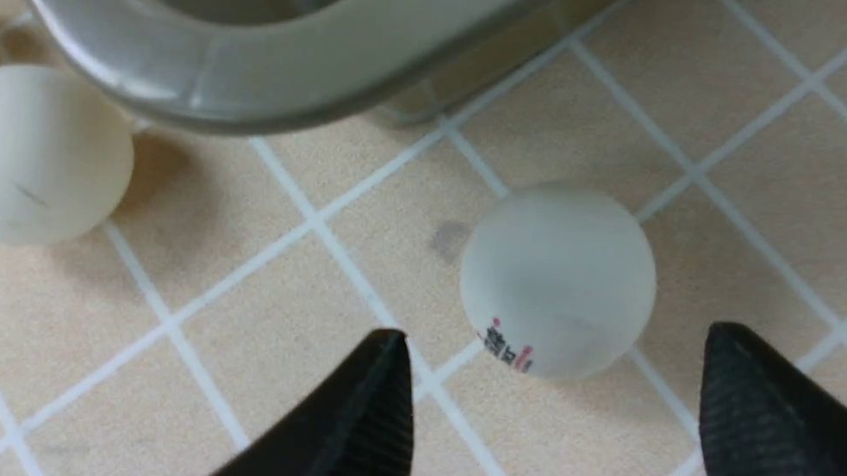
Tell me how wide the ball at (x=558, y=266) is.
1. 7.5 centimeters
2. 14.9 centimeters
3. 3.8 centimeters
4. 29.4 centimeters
3
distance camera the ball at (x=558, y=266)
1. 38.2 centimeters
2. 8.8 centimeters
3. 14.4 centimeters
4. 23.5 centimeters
3
